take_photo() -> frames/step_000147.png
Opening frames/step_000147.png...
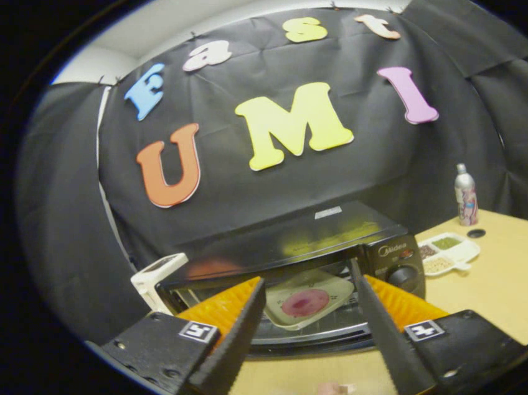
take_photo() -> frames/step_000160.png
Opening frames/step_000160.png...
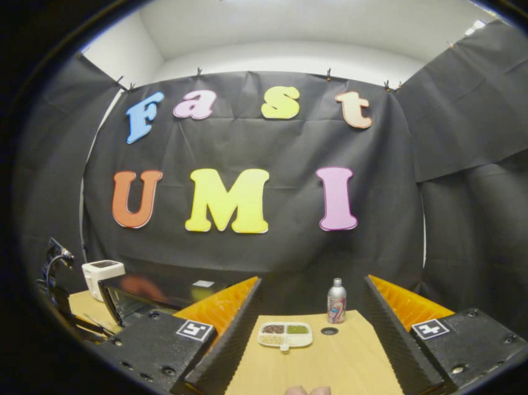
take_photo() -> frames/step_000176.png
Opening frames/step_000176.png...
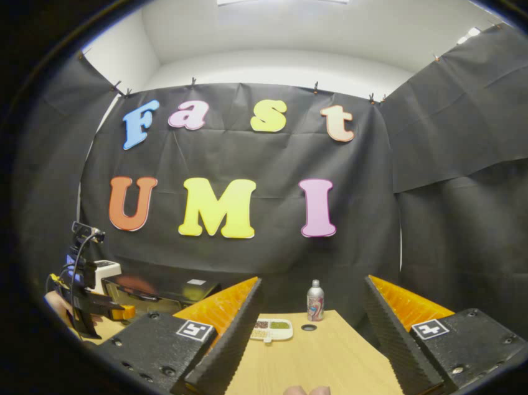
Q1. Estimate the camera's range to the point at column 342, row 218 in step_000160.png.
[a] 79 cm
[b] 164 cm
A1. [a]

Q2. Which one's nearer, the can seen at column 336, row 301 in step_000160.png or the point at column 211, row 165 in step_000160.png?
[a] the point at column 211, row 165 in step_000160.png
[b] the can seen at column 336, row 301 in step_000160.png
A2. [b]

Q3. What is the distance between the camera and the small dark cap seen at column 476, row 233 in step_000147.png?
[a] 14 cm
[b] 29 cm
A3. [b]

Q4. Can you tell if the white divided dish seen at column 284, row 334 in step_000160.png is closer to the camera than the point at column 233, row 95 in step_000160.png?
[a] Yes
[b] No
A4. [a]

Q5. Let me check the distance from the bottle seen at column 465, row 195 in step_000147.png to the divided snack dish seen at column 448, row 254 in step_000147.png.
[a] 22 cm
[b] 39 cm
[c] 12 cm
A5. [a]

